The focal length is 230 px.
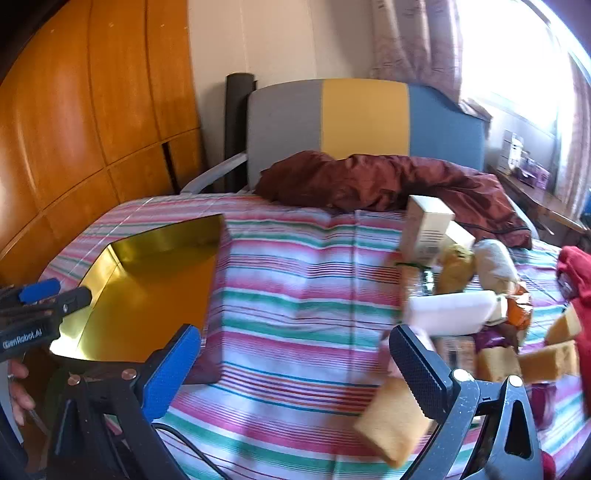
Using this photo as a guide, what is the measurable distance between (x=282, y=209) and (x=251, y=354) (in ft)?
1.028

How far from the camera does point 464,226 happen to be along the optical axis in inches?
13.36

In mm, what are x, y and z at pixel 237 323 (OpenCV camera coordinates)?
(-66, 76, 253)

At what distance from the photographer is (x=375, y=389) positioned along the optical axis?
0.179 m

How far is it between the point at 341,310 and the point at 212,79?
4.999ft

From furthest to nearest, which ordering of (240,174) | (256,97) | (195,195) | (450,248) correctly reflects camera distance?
1. (240,174)
2. (256,97)
3. (195,195)
4. (450,248)

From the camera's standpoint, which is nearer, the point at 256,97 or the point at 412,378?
the point at 412,378

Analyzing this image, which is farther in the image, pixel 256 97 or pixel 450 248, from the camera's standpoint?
pixel 256 97

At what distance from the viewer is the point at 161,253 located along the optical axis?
0.386m

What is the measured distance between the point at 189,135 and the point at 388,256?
139.9 cm

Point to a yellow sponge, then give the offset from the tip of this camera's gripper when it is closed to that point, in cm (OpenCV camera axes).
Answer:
[392,425], offset (7.0, 8.4, -0.9)

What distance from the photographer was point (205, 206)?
527 mm

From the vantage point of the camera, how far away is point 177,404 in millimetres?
172

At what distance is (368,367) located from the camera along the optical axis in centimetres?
19.8

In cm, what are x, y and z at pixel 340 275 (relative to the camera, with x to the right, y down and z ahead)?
(6.2, 2.2, 30.3)

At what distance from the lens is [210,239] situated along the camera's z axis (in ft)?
1.278

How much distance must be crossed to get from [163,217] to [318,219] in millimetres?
402

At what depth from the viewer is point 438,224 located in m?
0.259
